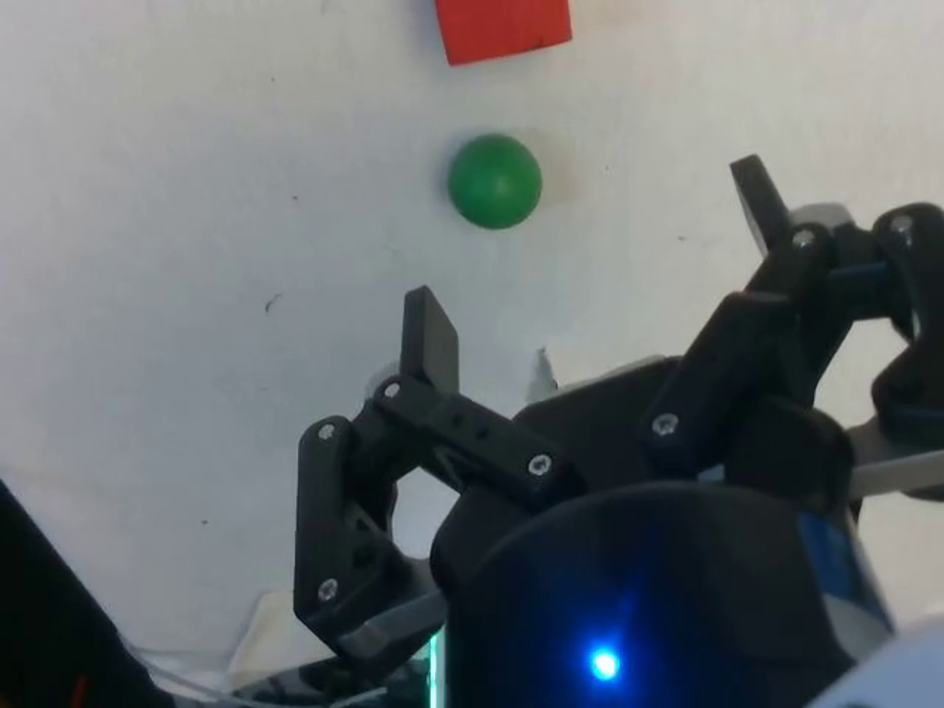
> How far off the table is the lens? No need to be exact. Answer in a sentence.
The lens's height over the table is 39 cm.
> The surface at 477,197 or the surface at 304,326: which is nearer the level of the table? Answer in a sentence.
The one that's lower is the surface at 304,326.
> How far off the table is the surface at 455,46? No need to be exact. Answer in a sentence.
Relative to the table, the height of the surface at 455,46 is 5 cm.
